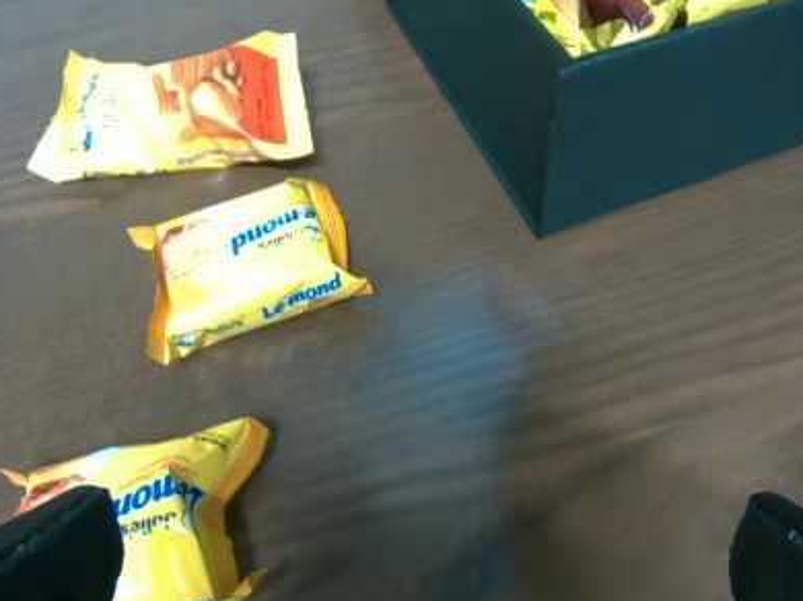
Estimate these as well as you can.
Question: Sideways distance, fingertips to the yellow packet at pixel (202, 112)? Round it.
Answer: 9 centimeters left.

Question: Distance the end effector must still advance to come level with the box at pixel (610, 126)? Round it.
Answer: 16 centimeters.

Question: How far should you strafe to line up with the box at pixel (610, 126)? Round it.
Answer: 6 centimeters right.

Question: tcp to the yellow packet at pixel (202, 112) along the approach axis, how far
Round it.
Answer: 21 centimeters.

